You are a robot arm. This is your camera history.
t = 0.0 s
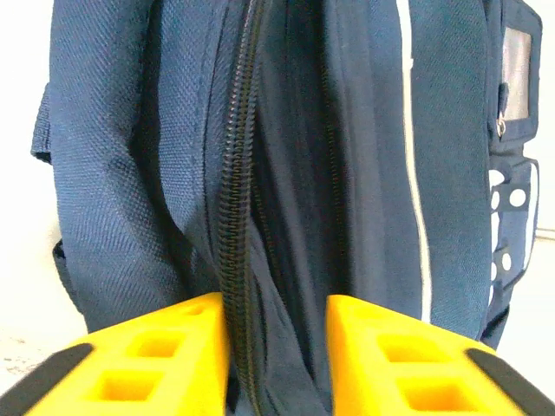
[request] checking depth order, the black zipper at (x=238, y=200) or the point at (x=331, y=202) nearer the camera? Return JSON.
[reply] {"estimate": "black zipper at (x=238, y=200)"}
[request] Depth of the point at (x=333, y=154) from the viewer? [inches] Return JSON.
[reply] {"estimate_in": 5.3}
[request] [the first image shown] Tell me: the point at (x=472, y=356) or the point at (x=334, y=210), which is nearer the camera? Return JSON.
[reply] {"estimate": "point at (x=472, y=356)"}
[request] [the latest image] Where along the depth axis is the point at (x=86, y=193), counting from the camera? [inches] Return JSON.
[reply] {"estimate_in": 3.3}
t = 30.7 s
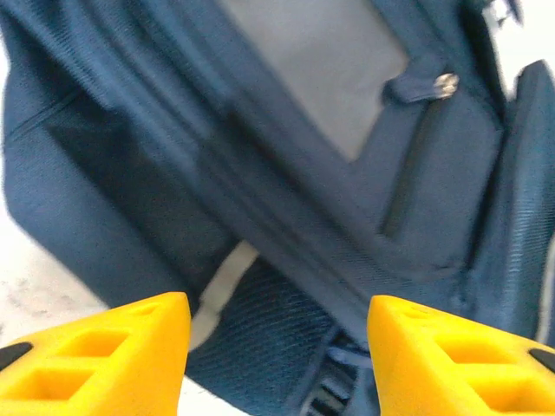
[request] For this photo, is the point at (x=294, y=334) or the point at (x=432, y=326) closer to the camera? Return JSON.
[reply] {"estimate": "point at (x=432, y=326)"}
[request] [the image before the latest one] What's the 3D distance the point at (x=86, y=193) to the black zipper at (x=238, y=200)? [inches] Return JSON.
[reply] {"estimate_in": 1.6}
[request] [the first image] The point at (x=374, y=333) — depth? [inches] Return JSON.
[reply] {"estimate_in": 2.7}
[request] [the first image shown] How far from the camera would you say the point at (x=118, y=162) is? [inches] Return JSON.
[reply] {"estimate_in": 3.4}
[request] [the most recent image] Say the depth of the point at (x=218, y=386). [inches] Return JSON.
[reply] {"estimate_in": 5.8}
